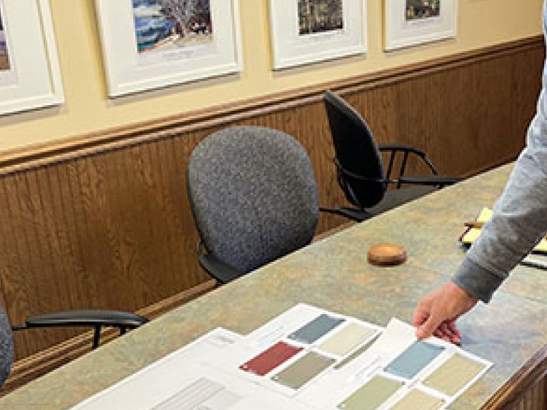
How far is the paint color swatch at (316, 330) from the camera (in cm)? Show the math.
Endpoints: (287, 337), (344, 319)
Actual span ≈ 11.3 cm
Span in the image = √((344 − 287)² + (337 − 319)²) = 60 px
Focal length ≈ 650 px
Distance = focal length × actual span / span in the image = 650 × 11.3 / 60 = 122.4 cm
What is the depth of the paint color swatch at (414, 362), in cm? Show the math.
Endpoints: (384, 371), (444, 348)
Actual span ≈ 11.2 cm
Span in the image = √((444 − 384)² + (371 − 348)²) = 64 px
Distance = focal length × actual span / span in the image = 650 × 11.2 / 64 = 113.7 cm
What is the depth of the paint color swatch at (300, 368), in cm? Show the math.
Endpoints: (272, 378), (335, 360)
Actual span ≈ 11.2 cm
Span in the image = √((335 − 272)² + (378 − 360)²) = 66 px
Distance = focal length × actual span / span in the image = 650 × 11.2 / 66 = 110.3 cm
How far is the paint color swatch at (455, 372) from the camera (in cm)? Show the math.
Endpoints: (422, 383), (488, 366)
Actual span ≈ 11.5 cm
Span in the image = √((488 − 422)² + (383 − 366)²) = 68 px
Distance = focal length × actual span / span in the image = 650 × 11.5 / 68 = 109.9 cm
